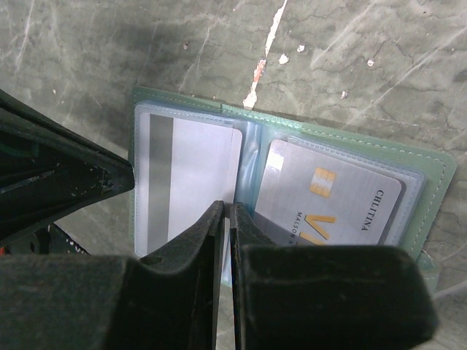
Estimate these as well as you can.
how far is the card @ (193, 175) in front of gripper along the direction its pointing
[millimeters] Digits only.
13

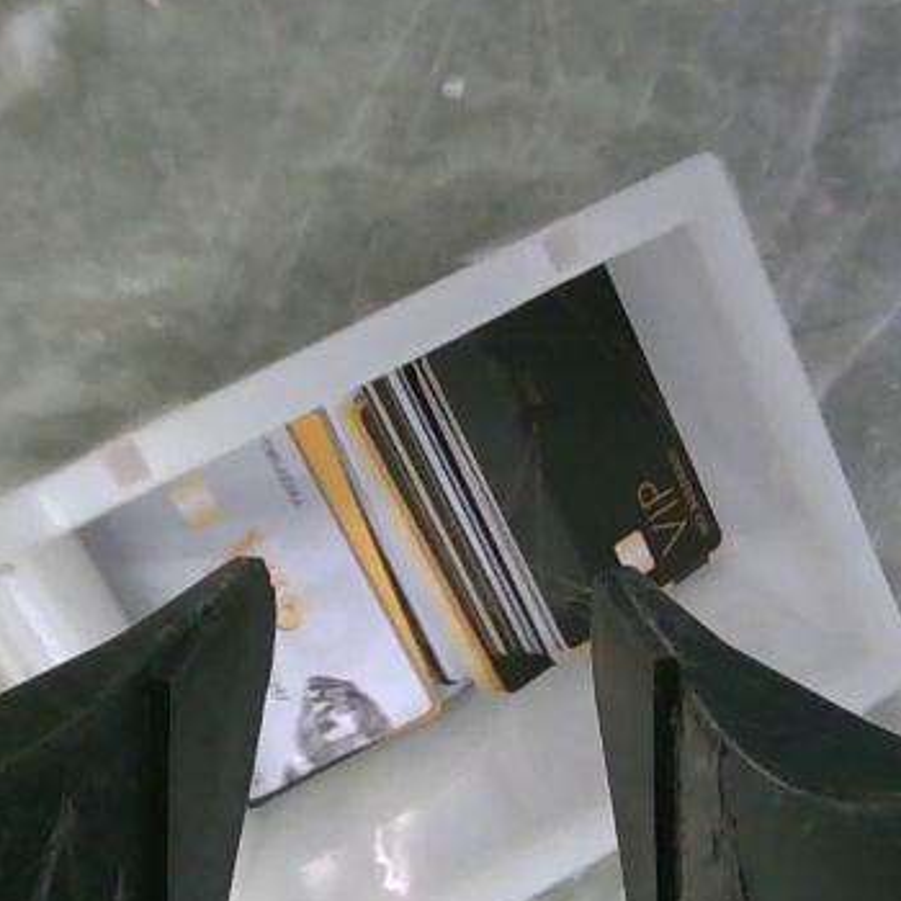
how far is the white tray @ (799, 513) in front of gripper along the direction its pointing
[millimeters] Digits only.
44

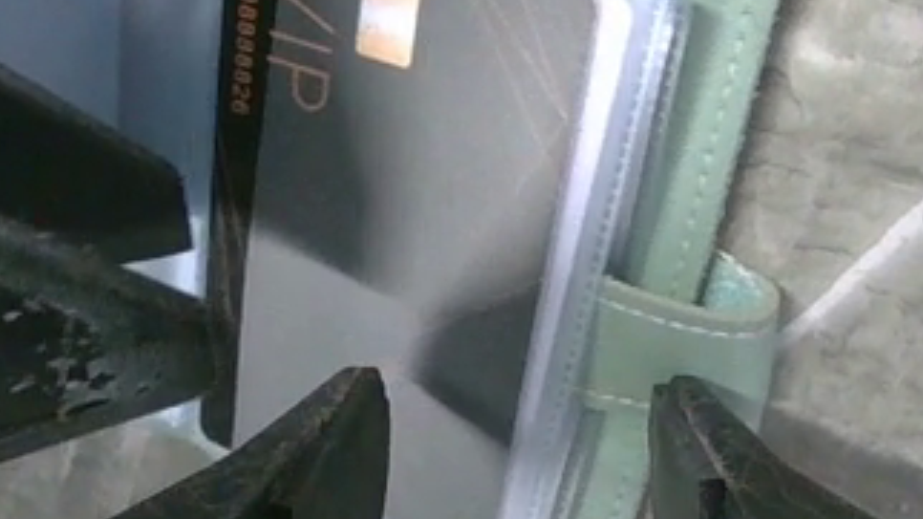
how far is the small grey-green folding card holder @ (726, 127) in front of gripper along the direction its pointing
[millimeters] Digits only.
23

